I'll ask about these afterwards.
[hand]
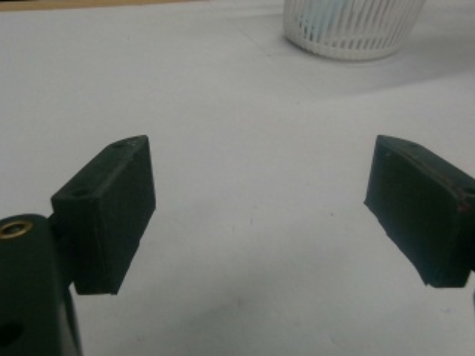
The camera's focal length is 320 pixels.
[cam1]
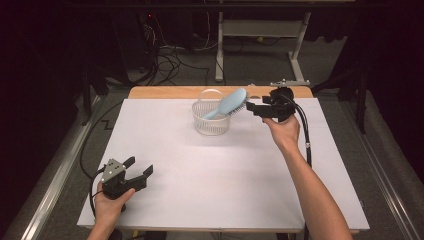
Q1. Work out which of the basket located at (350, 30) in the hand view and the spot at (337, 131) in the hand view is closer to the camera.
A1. spot at (337, 131) in the hand view

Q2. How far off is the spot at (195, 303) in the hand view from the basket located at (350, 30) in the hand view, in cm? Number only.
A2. 25.1

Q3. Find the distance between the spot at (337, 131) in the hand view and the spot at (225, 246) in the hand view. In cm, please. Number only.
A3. 11.8

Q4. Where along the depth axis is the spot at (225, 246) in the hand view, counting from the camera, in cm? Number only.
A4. 14.6

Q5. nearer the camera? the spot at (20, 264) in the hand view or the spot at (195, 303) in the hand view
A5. spot at (20, 264) in the hand view

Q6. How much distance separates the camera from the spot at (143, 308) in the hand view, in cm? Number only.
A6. 12.5

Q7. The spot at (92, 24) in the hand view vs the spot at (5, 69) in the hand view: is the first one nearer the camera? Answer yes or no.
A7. no

